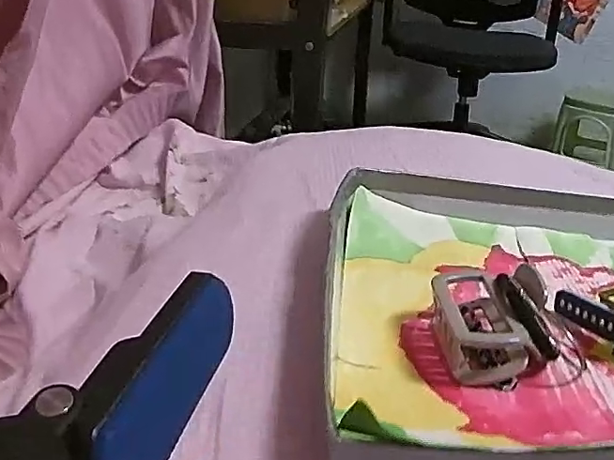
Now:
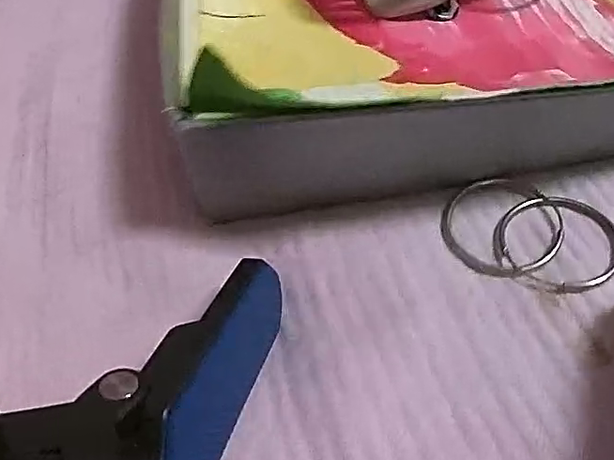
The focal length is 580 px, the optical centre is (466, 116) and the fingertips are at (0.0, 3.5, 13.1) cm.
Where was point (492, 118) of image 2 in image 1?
out of view
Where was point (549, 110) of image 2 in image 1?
out of view
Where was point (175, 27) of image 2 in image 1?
[332, 375]
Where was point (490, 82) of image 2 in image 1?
[527, 437]
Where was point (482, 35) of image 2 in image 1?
[529, 404]
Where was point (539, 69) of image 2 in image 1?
[562, 431]
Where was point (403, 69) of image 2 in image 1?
[471, 423]
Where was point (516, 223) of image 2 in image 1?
out of view
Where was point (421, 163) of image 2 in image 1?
out of view
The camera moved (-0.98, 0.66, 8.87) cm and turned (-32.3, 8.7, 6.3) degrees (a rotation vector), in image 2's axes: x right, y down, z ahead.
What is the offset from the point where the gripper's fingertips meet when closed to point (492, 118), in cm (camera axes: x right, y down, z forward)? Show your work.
Match in image 1: out of view, so can't triangulate
Estimated depth ≈ 12.3 cm
Right of the camera = (x - centre x) · depth / focal length = (492 - 466) · 12.3 / 580 = 0.6 cm
Down from the camera = (y - centre y) · depth / focal length = (118 - 116) · 12.3 / 580 = 0.0 cm
Offset = (right, down, depth) - fingertips = (0.6, 0.0, 12.3) - (0.0, 3.5, 13.1) = (0.6, -3.5, -0.8) cm
If I closed now, would that point be between the fingertips? no
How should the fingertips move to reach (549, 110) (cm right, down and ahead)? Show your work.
Match in image 1: out of view, so can't triangulate
Estimated depth ≈ 12.7 cm
Right of the camera = (x - centre x) · depth / focal length = (549 - 466) · 12.7 / 580 = 1.8 cm
Down from the camera = (y - centre y) · depth / focal length = (110 - 116) · 12.7 / 580 = -0.1 cm
Offset = (right, down, depth) - fingertips = (1.8, -0.1, 12.7) - (0.0, 3.5, 13.1) = (1.8, -3.6, -0.4) cm
If I closed now, would that point be between the fingertips? no
